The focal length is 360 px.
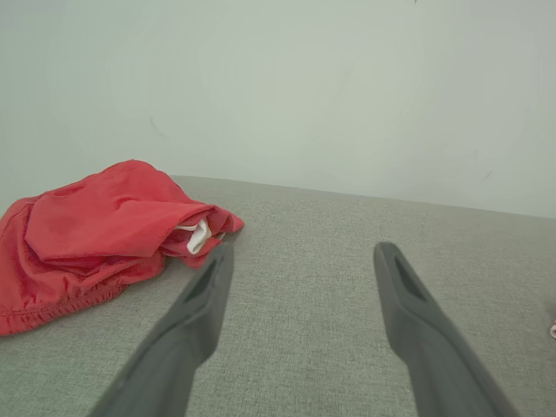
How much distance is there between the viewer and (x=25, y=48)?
62.3 cm

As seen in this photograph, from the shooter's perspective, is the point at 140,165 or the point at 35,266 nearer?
the point at 35,266

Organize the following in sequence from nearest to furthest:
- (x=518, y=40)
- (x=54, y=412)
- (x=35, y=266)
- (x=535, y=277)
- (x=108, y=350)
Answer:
(x=54, y=412)
(x=108, y=350)
(x=35, y=266)
(x=535, y=277)
(x=518, y=40)

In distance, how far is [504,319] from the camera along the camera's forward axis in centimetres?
24.6

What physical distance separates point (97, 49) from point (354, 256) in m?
0.554

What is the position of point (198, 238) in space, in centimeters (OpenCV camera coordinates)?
(-5.9, 2.2, 26.4)

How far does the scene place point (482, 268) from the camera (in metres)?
0.304

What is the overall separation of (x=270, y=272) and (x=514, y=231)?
0.963 ft

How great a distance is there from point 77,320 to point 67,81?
535mm

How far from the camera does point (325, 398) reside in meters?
0.193

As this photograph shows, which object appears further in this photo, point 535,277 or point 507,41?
point 507,41

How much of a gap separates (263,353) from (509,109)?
557 millimetres

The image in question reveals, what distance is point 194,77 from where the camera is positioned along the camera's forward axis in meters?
0.599

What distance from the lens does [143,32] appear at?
1.917 feet

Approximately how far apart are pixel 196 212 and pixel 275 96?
15.06 inches

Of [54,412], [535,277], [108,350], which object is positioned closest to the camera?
[54,412]

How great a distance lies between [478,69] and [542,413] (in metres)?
0.503

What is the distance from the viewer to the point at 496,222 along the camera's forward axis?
0.402m

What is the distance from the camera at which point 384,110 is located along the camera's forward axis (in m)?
0.574

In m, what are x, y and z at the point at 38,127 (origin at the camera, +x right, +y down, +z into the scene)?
(-0.439, -0.149, 0.675)

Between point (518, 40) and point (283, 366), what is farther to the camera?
point (518, 40)

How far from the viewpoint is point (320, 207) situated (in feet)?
1.350

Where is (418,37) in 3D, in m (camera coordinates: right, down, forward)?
(0.209, -0.253, 0.528)
